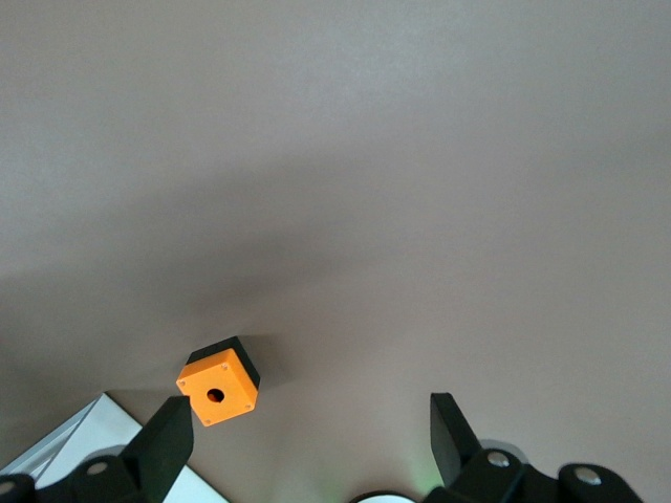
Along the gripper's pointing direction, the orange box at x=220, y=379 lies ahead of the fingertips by 32.5 centimetres.
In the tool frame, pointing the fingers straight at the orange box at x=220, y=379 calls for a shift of 13.1 centimetres left and 13.6 centimetres down.
